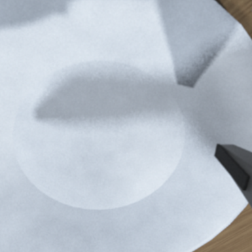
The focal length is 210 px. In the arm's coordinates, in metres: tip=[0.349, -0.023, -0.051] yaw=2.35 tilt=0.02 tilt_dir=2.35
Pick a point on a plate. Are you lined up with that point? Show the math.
Plate: pixel (95, 113)
Where the gripper would land: (100, 119)
Offset right in the image ~ -0.003 m
Offset up in the image ~ 0.004 m
Image right, in the arm's axes = (cos(yaw), sin(yaw)) = (cos(2.35), sin(2.35)) = (-0.703, 0.711)
Image up, in the arm's axes = (-sin(yaw), cos(yaw)) = (-0.711, -0.703)
Move = offset right * image right + offset up * image up = -0.003 * (-0.703, 0.711) + 0.004 * (-0.711, -0.703) = (-0.001, -0.005) m
New position = tip + move = (0.349, -0.023) + (-0.001, -0.005) = (0.348, -0.028) m
Length of the move = sqrt((-0.001)**2 + (-0.005)**2) = 0.005 m
Lined up (within 0.02 m)? 0.005 < 0.02, so yes
